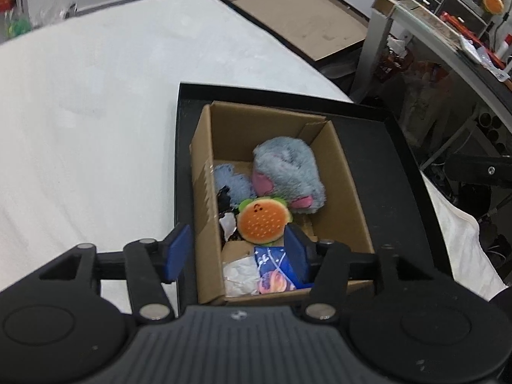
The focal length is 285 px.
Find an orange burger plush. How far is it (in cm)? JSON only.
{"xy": [264, 219], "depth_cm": 29.9}
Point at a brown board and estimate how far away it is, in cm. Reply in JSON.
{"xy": [302, 18], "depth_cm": 75.0}
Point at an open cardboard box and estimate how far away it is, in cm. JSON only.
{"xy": [346, 182], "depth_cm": 29.6}
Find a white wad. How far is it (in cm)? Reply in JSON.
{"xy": [241, 273], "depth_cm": 25.9}
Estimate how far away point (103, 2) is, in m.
1.332
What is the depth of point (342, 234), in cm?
29.1
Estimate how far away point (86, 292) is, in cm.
6.1
